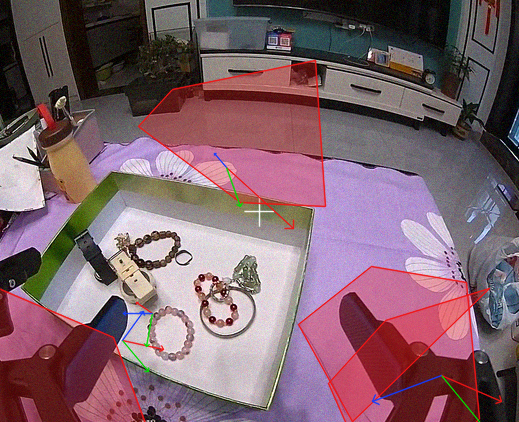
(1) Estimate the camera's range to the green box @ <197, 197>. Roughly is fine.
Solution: around 31cm
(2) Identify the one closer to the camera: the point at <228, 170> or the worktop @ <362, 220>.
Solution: the worktop @ <362, 220>
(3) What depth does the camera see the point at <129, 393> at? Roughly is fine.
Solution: around 18cm
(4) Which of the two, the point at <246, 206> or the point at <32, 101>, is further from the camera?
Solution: the point at <32, 101>
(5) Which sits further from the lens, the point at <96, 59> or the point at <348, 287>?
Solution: the point at <96, 59>
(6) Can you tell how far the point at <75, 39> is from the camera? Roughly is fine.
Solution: around 156cm
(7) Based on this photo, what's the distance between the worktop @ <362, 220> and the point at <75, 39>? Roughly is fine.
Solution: around 282cm
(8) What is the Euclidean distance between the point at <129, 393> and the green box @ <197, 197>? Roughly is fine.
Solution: around 24cm
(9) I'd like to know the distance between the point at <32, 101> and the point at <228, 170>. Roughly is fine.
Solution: around 320cm
